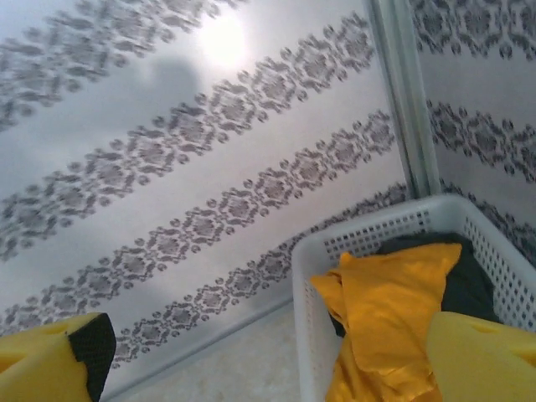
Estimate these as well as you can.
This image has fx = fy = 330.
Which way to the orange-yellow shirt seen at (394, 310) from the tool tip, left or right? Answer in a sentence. The orange-yellow shirt seen at (394, 310) is positioned to the gripper's right.
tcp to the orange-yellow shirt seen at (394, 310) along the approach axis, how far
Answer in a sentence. The approach-axis offset between the TCP and the orange-yellow shirt seen at (394, 310) is 22.4 centimetres.
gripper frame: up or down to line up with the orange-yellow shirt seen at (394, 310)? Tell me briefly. Move the gripper down.
